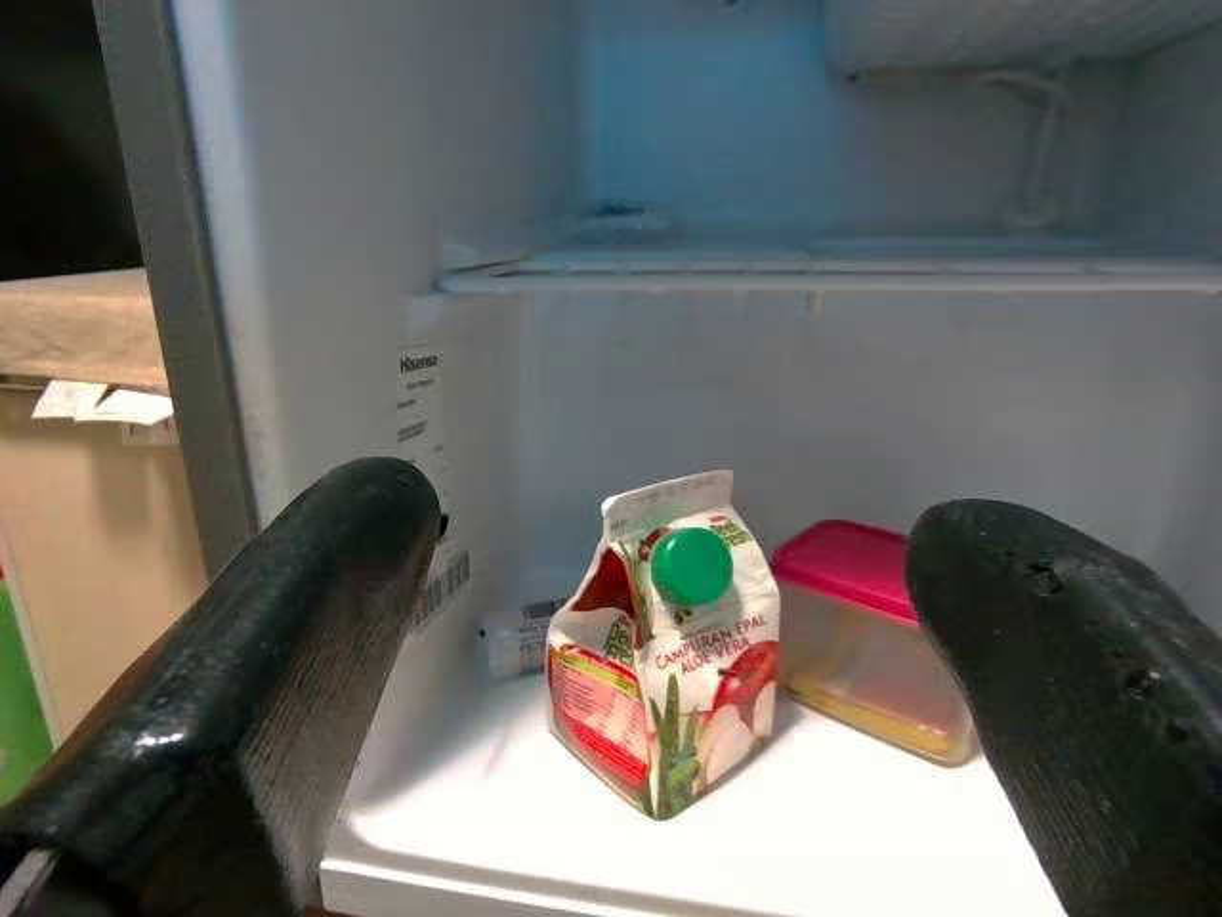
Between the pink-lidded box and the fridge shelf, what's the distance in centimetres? 8.2cm
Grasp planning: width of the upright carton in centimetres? 9.0cm
